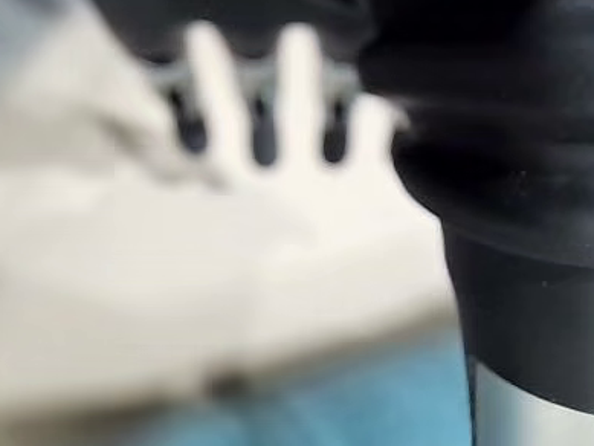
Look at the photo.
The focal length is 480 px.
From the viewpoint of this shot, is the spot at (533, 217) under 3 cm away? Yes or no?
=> no
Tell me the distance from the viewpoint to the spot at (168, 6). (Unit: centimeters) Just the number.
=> 9.4
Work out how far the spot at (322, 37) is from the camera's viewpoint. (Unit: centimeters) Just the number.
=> 9.8
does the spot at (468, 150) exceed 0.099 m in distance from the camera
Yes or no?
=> no
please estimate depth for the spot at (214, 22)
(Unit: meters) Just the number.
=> 0.095
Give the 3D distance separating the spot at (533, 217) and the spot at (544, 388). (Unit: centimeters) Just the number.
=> 3.2
